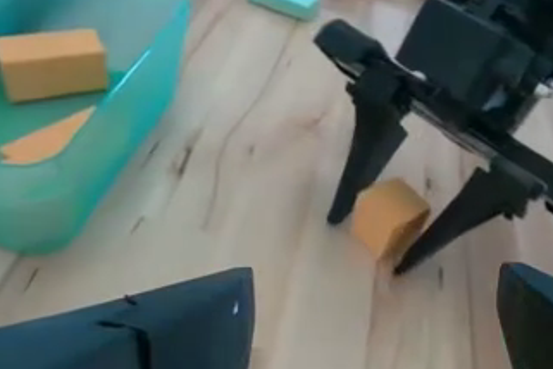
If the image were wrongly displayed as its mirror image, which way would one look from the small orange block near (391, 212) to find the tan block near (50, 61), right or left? right
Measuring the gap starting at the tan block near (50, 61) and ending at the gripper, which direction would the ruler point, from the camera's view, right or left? right
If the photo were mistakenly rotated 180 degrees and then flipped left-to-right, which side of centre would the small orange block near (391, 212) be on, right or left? right
